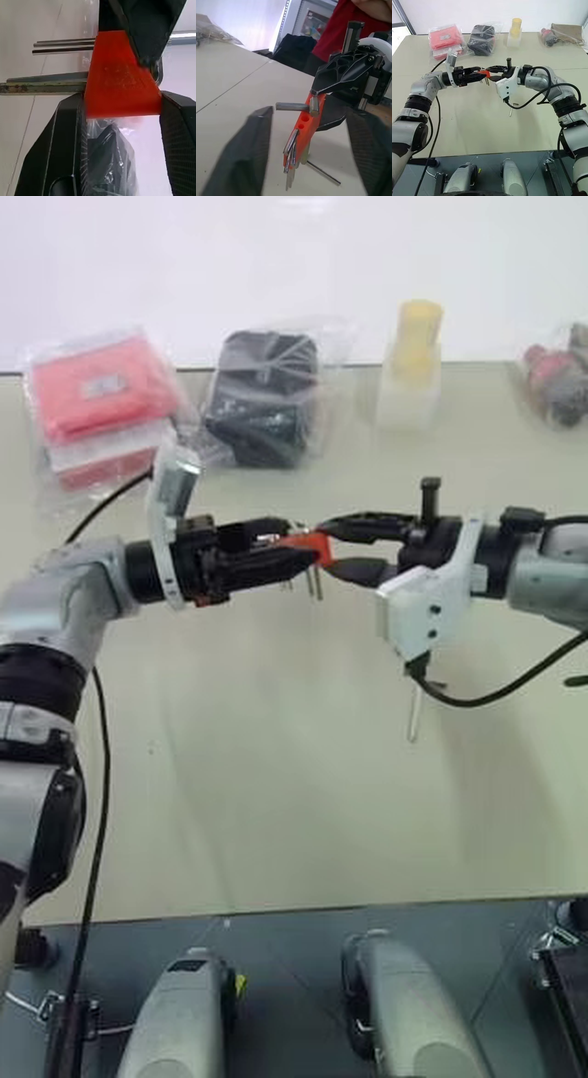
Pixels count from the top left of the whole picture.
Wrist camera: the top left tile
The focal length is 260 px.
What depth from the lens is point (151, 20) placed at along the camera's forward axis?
7.7 cm

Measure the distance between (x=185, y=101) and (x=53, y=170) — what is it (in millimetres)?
46

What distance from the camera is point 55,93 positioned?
0.107m

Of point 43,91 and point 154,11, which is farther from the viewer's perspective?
point 43,91

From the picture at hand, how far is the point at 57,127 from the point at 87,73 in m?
0.044

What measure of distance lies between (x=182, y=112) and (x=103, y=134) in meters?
0.369

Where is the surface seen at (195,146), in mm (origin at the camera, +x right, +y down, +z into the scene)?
(24, 12, 65)

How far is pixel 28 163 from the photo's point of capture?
0.064 metres

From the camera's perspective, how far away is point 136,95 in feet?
0.312

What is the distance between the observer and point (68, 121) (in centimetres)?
7.5

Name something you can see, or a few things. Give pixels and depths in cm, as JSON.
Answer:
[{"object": "orange holder", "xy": [121, 83], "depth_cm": 9.8}]

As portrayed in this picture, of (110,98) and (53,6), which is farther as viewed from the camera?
(53,6)

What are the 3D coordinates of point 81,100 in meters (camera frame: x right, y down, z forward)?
(-0.006, 0.001, 0.091)

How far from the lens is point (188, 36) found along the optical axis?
35.05 inches

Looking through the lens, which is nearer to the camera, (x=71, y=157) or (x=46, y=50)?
(x=71, y=157)

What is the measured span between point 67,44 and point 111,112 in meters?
0.062

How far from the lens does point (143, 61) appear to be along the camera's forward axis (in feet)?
0.301

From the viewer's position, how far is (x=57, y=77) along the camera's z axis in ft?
0.354
